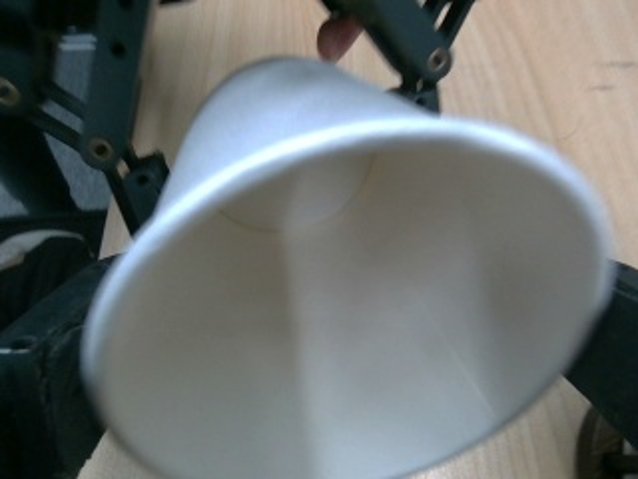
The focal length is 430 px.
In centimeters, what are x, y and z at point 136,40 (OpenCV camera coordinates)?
(-4.3, -4.6, 10.0)

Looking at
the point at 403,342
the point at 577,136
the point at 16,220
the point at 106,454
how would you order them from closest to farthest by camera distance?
1. the point at 403,342
2. the point at 106,454
3. the point at 577,136
4. the point at 16,220

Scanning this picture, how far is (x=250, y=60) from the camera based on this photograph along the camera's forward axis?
0.286 metres

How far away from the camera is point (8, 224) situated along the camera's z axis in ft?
1.338

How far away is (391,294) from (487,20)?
0.913ft

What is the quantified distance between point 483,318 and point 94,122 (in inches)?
3.93

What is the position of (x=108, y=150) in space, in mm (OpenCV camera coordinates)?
(-54, -23, 110)

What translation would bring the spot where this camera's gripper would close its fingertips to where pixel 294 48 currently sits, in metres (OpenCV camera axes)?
(-0.023, -0.134, 0.177)

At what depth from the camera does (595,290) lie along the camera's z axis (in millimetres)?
63

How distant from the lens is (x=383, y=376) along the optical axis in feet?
0.307

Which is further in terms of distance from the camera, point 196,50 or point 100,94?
point 196,50

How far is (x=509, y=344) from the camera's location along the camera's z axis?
0.081 m

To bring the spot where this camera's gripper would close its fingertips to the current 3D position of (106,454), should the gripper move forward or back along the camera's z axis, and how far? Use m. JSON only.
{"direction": "forward", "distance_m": 0.070}

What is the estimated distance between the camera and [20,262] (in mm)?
332

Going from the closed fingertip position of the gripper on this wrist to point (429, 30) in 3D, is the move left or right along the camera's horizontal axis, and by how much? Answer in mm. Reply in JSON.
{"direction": "right", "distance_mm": 20}

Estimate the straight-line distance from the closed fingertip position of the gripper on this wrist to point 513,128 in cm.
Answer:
19.7

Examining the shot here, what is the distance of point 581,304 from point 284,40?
27.7cm

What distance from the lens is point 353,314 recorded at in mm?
103

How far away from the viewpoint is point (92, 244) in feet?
1.195

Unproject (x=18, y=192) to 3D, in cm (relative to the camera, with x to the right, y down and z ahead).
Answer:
(-31.2, -4.9, 44.1)

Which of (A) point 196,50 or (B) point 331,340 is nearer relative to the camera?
(B) point 331,340

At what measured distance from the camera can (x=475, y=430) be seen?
84 millimetres

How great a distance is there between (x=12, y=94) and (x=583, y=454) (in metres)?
0.233

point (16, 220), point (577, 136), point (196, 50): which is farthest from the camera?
point (16, 220)

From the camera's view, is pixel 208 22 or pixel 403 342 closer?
pixel 403 342
